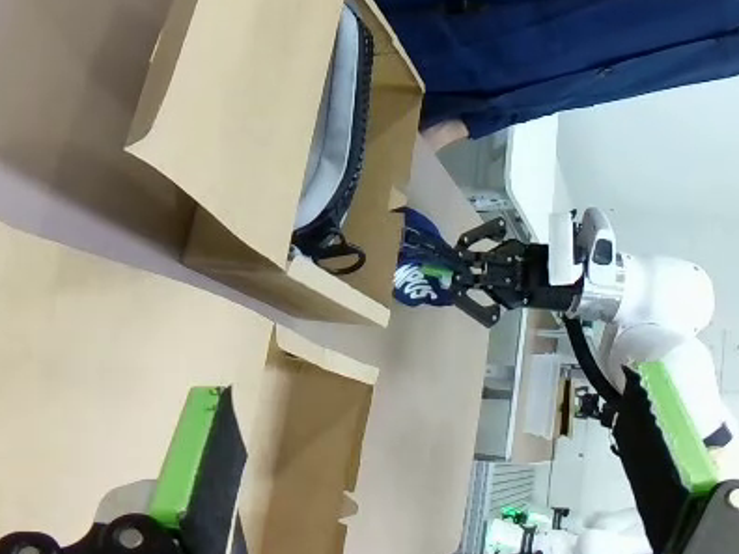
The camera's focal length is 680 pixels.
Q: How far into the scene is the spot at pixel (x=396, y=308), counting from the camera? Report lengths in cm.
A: Around 83.3 cm.
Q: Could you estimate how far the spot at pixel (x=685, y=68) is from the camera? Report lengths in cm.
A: Around 70.7 cm.
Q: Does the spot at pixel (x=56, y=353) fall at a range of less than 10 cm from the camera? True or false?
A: False.
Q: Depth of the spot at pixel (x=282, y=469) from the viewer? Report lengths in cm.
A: Around 57.5 cm.
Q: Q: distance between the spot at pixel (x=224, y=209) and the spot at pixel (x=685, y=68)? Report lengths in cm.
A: Around 61.3 cm.
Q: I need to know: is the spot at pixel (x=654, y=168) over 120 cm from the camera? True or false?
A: True.
